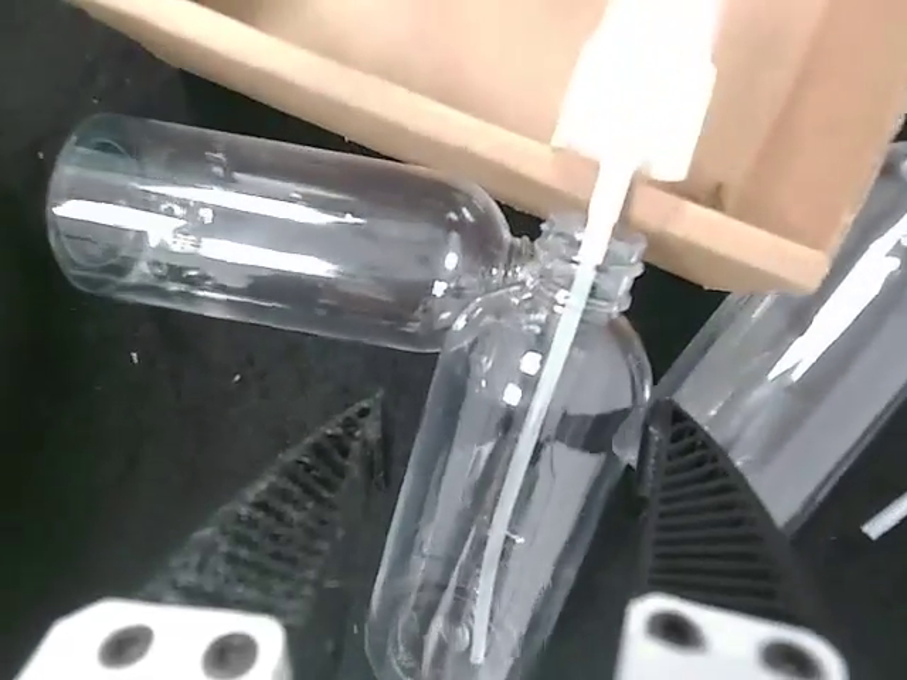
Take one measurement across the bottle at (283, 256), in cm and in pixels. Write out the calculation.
True span ≈ 4.1 cm
Endpoints: (272, 325), (302, 147)
Span in the image = sqrt((302 - 272)^2 + (325 - 147)^2) = 181 px
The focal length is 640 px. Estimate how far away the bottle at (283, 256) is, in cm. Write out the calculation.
Depth = focal length * true span / span in the image = 640 * 4.1 / 181 = 14.5 cm
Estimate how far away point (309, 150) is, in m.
0.15
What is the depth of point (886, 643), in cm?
16.9
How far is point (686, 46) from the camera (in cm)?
10.6
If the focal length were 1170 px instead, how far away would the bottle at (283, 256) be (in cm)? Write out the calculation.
Depth = focal length * true span / span in the image = 1170 * 4.1 / 181 = 26.5 cm
